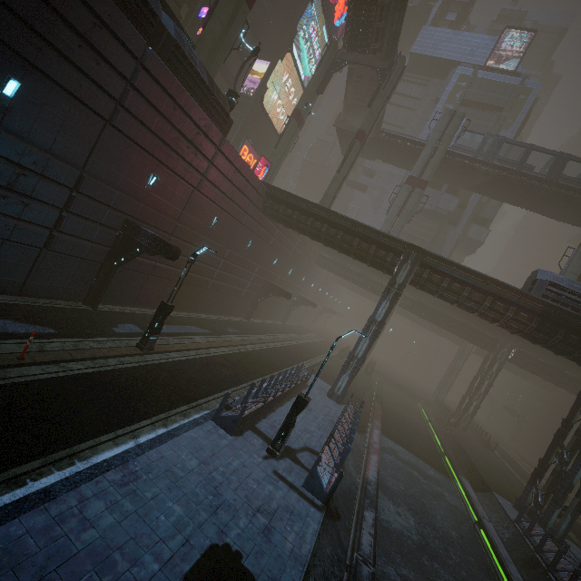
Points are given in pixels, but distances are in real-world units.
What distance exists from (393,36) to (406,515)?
36954mm

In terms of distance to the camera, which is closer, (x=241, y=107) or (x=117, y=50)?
(x=117, y=50)

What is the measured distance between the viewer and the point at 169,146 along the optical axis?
1502 centimetres

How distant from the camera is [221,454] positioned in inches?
376

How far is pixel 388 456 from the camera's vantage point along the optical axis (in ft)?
63.9

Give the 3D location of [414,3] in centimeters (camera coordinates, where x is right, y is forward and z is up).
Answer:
(2471, 5794, 5730)

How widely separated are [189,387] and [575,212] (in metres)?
39.8

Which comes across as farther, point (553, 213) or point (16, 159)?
point (553, 213)

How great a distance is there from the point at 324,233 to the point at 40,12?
17.6m

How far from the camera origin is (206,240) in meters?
20.8

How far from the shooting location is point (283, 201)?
2352 cm

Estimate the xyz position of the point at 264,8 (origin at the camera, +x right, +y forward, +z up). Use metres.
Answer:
(-2.81, 31.56, 30.63)

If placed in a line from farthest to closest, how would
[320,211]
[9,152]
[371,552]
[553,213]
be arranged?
[553,213] → [320,211] → [9,152] → [371,552]

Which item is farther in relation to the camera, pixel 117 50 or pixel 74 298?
pixel 74 298

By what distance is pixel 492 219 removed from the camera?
43781 mm

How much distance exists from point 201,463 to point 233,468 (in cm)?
108

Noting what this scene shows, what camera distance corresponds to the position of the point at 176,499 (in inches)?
283

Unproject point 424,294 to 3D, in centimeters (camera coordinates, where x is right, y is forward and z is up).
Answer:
(1534, 3328, -47)

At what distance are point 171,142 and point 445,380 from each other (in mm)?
52536

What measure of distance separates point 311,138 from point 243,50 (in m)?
34.9

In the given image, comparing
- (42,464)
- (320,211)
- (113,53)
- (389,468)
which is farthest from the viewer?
(320,211)

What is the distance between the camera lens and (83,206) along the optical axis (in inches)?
506

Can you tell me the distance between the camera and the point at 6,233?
433 inches
